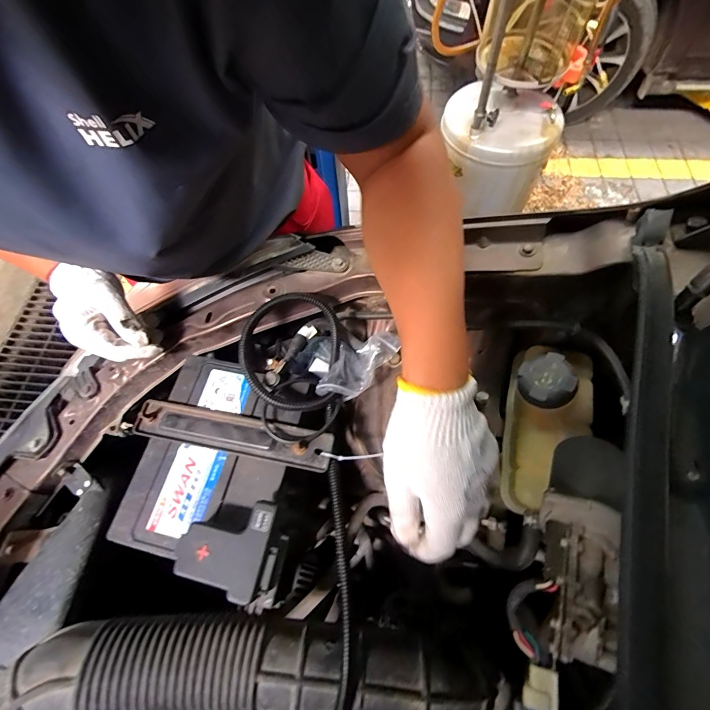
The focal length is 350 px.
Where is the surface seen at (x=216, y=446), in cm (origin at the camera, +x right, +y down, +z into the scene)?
(-15.3, 10.1, 38.7)

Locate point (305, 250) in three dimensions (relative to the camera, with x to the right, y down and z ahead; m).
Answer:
(-0.064, -0.137, 0.458)

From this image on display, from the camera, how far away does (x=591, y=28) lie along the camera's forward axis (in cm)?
96.6

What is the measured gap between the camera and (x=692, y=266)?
30.8 cm

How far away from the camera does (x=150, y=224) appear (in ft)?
0.838

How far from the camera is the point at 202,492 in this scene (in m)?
0.370

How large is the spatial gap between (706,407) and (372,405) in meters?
0.312

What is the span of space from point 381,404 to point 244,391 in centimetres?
17.2

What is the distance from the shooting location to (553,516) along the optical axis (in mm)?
272

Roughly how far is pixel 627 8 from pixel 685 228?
2175 millimetres

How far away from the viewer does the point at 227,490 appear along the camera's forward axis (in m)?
0.371

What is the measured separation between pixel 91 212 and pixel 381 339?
31.3cm

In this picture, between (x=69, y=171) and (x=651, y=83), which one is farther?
(x=651, y=83)

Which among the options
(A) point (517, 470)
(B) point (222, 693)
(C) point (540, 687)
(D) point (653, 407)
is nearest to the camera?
(D) point (653, 407)

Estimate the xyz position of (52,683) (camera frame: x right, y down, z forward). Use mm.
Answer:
(-258, 281, 299)

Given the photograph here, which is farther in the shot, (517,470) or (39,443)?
(39,443)

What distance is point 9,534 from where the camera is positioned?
1.479 ft

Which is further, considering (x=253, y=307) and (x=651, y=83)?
(x=651, y=83)

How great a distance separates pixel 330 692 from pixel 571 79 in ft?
4.793

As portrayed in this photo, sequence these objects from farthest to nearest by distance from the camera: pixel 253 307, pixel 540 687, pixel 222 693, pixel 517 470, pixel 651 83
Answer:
pixel 651 83 → pixel 253 307 → pixel 517 470 → pixel 222 693 → pixel 540 687

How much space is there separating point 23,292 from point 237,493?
219.1 cm

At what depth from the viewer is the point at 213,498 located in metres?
0.368

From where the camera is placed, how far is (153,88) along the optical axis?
19.0 cm
